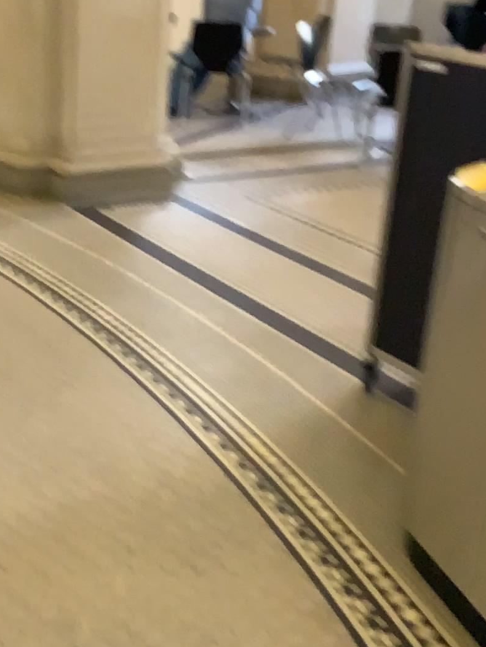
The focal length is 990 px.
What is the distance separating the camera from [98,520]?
2.65 m

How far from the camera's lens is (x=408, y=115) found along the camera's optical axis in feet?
10.2

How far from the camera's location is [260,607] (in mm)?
2365

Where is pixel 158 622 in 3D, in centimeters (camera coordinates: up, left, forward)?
(-68, 19, 228)

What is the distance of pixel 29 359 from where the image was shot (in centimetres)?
356

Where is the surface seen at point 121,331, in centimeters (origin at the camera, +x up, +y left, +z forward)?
(-3, 47, 386)

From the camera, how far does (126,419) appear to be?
10.5ft

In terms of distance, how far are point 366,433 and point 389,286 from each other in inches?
19.6

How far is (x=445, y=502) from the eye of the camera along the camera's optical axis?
2.40 m

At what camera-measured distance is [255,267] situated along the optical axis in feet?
15.3

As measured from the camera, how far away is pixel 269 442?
314 centimetres

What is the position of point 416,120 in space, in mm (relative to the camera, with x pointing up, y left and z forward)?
(631, -538, 3074)

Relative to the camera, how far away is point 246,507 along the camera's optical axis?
9.13ft
